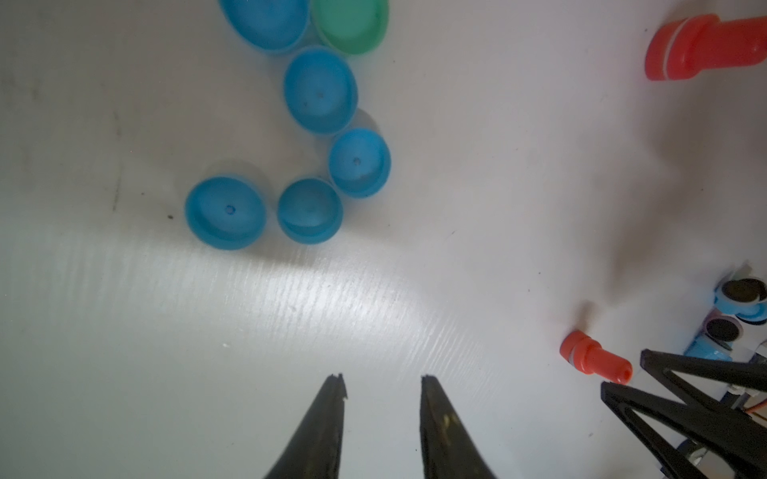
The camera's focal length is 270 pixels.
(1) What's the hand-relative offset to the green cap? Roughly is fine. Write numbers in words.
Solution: left by one centimetre, up by eleven centimetres and forward by five centimetres
